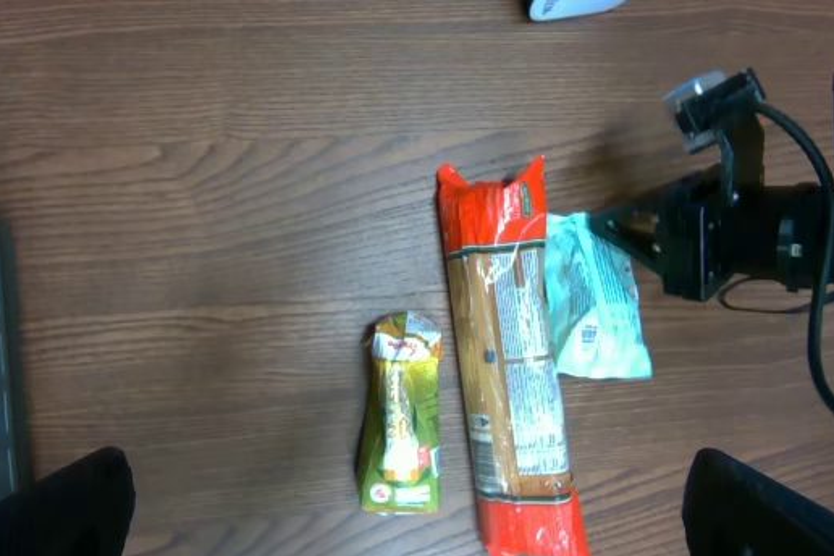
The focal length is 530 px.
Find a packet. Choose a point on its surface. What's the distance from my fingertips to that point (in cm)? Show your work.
Where the fingertips would meet: at (395, 478), depth ≈ 9.5 cm
Packet: at (492, 212), depth ≈ 37.2 cm
Forward = object depth - fingertip depth = 37.2 - 9.5 = 27.7 cm
Right of the fingertips ≈ 6.6 cm
Down from the fingertips ≈ -9.0 cm
Distance = √(forward² + right² + down²) = √(27.7² + 6.6² + (-9.0)²) = 29.9 cm
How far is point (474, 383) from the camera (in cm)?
38.1
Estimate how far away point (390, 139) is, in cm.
41.1
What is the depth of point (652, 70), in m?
0.445
